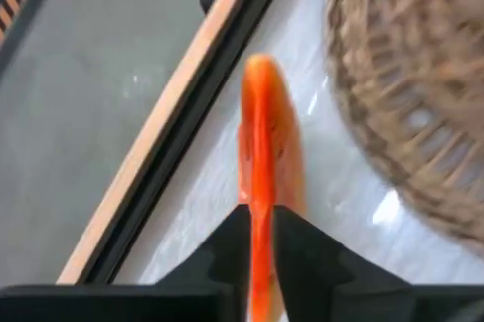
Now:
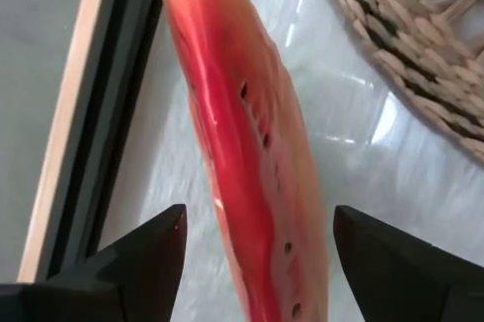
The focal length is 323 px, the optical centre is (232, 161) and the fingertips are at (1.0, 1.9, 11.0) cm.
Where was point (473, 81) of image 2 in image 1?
[427, 178]
